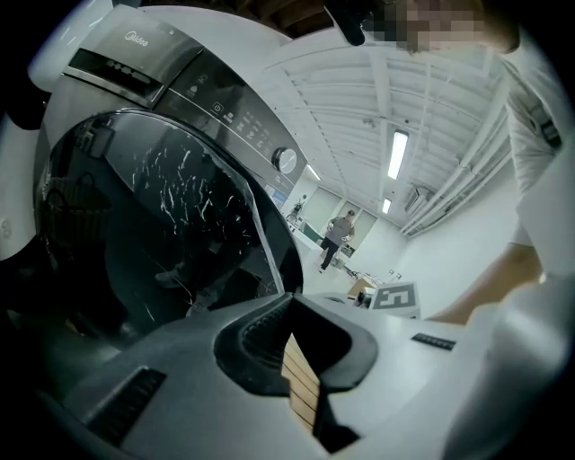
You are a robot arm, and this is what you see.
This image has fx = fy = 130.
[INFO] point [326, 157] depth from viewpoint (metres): 3.90
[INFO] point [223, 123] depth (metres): 0.19
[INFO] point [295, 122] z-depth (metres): 2.99
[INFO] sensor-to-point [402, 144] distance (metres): 1.32
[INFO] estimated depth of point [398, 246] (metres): 4.10
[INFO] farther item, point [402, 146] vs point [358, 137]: point [358, 137]
